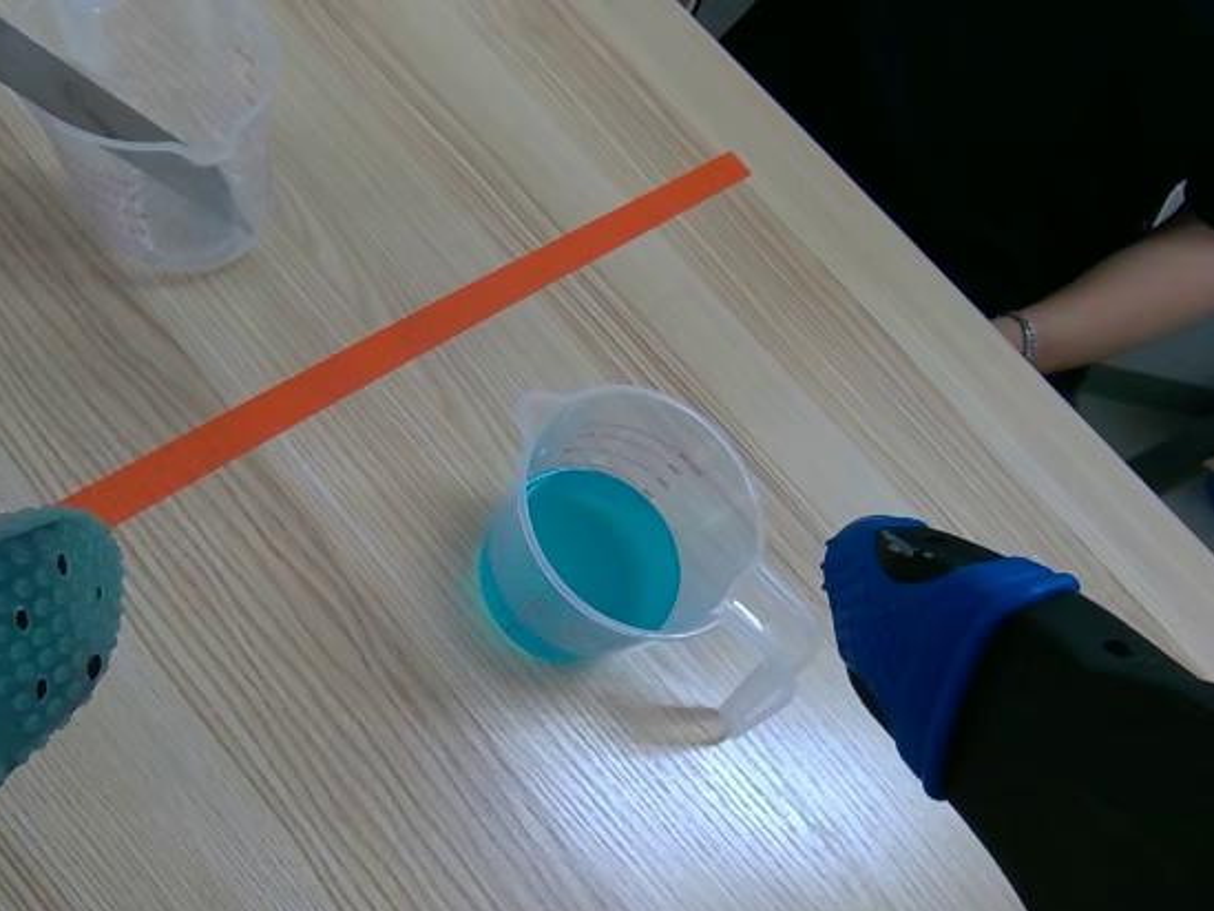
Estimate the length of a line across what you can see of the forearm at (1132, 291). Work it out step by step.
Real size ≈ 7.5 cm
Opposite edges: (1114, 255), (1156, 338)
Size in pixels = sqrt((1156 - 1114)^2 + (338 - 255)^2) = 93 px
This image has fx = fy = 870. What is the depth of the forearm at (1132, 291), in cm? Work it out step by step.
Depth = focal length * real size / size in pixels = 870 * 7.5 / 93 = 70.2 cm
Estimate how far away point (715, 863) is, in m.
0.35
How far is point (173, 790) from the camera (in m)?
0.30
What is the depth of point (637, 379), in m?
0.43
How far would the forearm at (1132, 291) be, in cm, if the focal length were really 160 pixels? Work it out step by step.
Depth = focal length * real size / size in pixels = 160 * 7.5 / 93 = 12.9 cm
